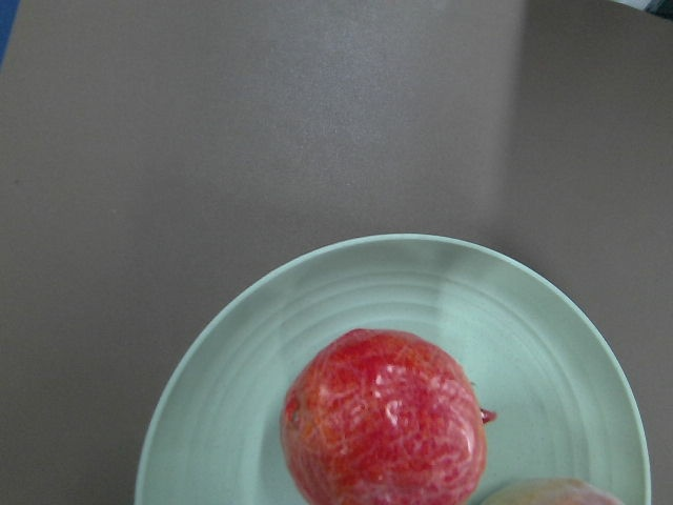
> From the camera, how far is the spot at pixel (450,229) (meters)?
0.254 m
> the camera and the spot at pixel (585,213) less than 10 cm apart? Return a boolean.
false
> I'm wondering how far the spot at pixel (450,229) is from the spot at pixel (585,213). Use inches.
3.1 in
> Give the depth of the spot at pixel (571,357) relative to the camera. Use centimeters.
23.8 cm
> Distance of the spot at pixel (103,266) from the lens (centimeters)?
22.6 cm
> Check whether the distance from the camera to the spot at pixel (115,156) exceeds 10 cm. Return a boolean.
true
